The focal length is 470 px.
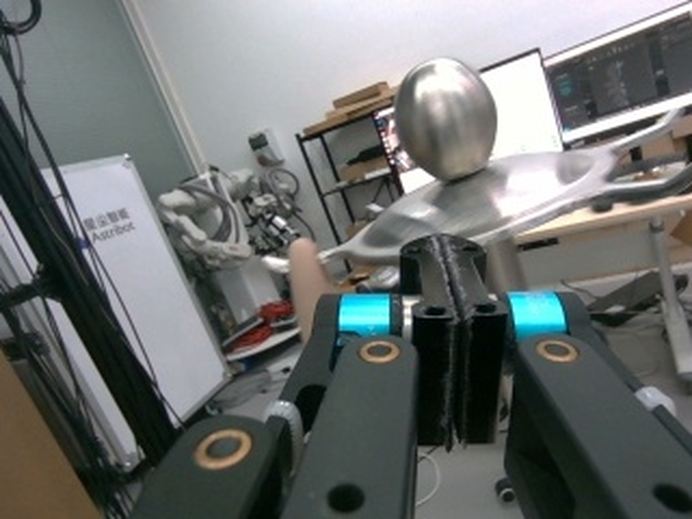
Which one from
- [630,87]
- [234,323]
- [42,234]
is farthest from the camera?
[234,323]

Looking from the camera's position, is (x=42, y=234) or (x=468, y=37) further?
(x=468, y=37)

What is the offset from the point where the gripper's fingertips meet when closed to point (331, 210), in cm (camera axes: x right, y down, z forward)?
(-10.8, -33.7, 310.5)

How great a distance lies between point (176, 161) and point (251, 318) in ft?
3.99

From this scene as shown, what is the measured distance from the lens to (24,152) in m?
1.28

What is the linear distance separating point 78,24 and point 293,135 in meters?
1.36

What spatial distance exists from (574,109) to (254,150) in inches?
86.39

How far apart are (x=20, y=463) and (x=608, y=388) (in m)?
2.17

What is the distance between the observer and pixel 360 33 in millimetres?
2802

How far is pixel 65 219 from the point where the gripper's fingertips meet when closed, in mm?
1458

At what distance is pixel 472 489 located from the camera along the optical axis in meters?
1.17

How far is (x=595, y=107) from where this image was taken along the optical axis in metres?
1.48

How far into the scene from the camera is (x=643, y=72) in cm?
138.9

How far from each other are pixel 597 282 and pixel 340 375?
247.0 cm

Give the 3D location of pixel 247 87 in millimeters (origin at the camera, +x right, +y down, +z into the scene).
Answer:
(-639, -1131, 3151)

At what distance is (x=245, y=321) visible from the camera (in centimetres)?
298.8

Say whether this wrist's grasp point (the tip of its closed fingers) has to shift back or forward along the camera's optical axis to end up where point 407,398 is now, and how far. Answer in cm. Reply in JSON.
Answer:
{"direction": "back", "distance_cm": 5.2}

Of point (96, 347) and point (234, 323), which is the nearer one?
point (96, 347)

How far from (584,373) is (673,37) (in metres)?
1.73

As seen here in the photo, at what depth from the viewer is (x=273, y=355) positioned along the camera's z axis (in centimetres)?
285.8

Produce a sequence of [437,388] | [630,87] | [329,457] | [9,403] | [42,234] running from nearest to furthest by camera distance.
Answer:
[329,457], [437,388], [42,234], [630,87], [9,403]

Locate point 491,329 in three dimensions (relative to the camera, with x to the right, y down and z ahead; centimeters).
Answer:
(2.5, 1.2, 7.9)

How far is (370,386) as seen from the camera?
6.2 centimetres

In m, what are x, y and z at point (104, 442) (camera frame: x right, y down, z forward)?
(-0.913, 0.697, 1.873)

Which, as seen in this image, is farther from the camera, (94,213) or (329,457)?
(94,213)

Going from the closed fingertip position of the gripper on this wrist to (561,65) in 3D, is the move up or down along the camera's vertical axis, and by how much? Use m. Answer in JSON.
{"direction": "up", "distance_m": 0.648}

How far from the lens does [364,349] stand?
0.07 m
